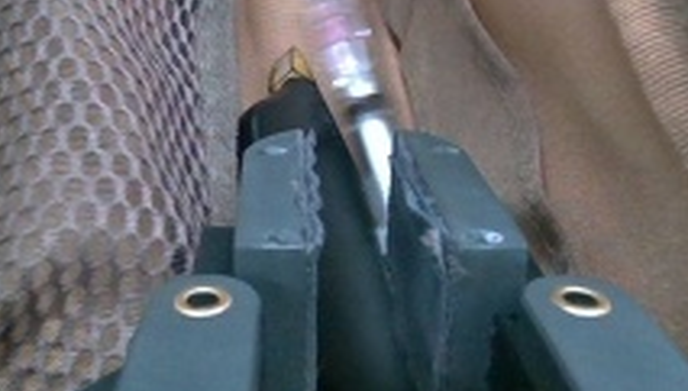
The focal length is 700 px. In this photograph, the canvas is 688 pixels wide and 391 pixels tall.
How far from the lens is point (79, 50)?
0.330 feet

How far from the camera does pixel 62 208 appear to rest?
0.089 meters

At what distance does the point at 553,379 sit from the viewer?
6.5 centimetres

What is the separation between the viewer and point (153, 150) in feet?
0.318

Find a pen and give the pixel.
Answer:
[340,66]

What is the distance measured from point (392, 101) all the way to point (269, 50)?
4.0 centimetres

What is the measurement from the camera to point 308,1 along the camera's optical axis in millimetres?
196

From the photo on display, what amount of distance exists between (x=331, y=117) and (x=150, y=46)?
0.222 feet

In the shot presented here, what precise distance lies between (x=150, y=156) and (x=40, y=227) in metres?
0.020

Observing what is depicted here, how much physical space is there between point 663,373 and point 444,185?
3.4 centimetres

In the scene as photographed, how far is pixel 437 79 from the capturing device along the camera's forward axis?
5.93 inches

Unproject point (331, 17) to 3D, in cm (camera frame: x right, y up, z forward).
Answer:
(-0.4, 4.9, 19.1)

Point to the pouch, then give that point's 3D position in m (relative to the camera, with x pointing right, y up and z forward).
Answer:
[79,53], at (-0.039, 0.021, 0.100)

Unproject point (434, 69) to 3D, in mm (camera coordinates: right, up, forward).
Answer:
(19, 27, 152)

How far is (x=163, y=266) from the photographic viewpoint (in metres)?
0.080

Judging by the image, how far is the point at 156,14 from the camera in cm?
11.7
